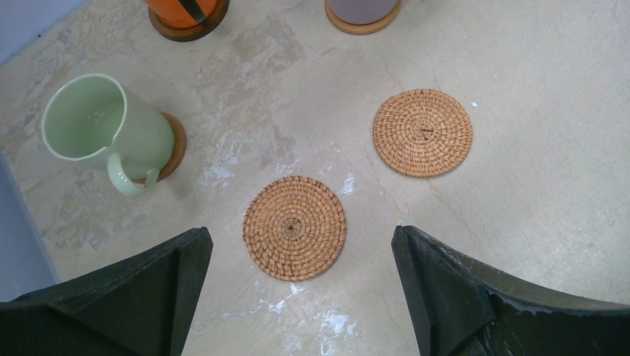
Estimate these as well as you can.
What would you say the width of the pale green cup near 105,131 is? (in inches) 3.0 in
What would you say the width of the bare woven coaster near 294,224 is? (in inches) 4.2 in
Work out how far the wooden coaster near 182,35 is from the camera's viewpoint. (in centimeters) 40.1 cm
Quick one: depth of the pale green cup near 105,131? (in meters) 0.351 m
